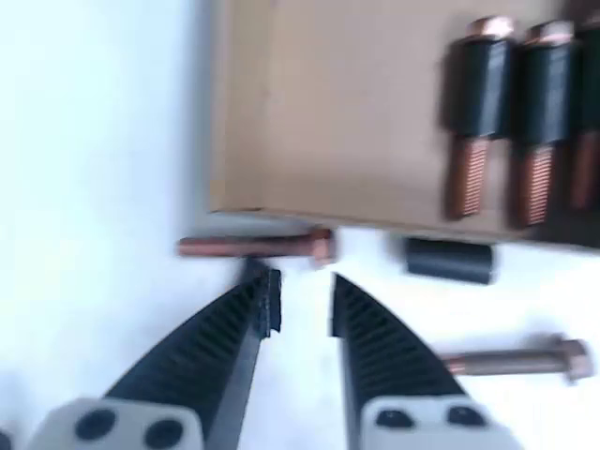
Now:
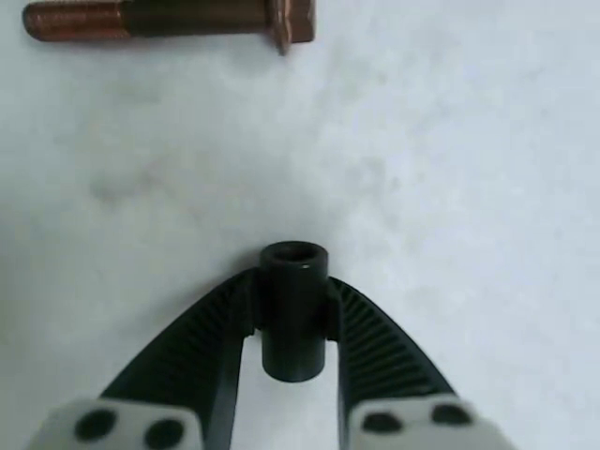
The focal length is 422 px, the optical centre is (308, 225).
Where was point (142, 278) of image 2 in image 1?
out of view
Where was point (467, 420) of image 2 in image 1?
on the gripper
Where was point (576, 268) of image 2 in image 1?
out of view
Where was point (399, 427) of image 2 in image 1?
on the gripper
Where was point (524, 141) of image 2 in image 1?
out of view
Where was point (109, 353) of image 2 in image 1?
out of view
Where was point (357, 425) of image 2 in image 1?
on the gripper
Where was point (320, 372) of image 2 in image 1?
out of view
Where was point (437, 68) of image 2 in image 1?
out of view
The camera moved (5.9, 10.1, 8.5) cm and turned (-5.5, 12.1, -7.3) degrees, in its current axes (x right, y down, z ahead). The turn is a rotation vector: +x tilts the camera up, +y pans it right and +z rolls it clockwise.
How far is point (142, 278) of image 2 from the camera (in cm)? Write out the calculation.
Match in image 1: out of view, so can't triangulate
Estimated depth ≈ 12.3 cm
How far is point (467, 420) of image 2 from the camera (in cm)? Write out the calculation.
Match in image 1: it moves with the camera, so can't triangulate
Estimated depth ≈ 7.4 cm
